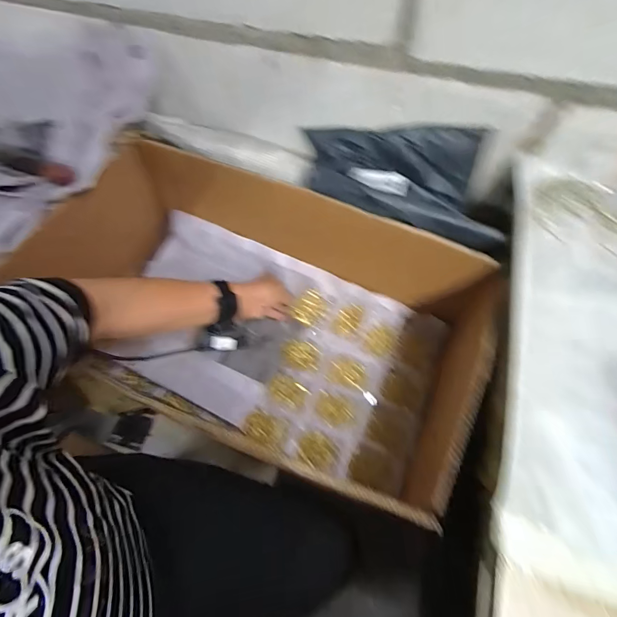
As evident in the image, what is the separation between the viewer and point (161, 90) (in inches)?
23.50

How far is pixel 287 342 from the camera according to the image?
2.113ft

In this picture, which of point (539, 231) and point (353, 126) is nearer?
point (539, 231)

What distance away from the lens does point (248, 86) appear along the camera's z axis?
0.56 m

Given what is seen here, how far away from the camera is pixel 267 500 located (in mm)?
579

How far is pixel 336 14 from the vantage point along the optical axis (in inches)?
17.53

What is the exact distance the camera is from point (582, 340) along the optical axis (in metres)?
0.40

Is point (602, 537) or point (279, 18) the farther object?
point (279, 18)

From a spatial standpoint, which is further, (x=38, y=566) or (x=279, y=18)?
(x=279, y=18)

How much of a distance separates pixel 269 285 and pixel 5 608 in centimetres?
43.2

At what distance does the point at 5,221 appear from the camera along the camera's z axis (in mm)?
465

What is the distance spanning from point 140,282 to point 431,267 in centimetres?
44.9

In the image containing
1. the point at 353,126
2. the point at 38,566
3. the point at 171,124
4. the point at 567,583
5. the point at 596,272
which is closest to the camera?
the point at 38,566

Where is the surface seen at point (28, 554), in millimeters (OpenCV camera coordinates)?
(-174, 153, 227)

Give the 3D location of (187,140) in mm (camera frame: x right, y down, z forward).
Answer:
(-201, -277, 607)

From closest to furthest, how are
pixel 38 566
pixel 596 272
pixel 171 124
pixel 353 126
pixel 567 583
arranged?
pixel 38 566 < pixel 567 583 < pixel 596 272 < pixel 353 126 < pixel 171 124

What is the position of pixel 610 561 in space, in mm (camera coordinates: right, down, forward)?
(258, 216, 314)

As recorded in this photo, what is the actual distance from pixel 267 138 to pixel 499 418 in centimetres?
54.1

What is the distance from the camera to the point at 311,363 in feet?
2.05

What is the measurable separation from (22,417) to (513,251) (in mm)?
531

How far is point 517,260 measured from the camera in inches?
18.00

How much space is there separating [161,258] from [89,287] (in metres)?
0.34

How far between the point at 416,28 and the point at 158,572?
30.28 inches
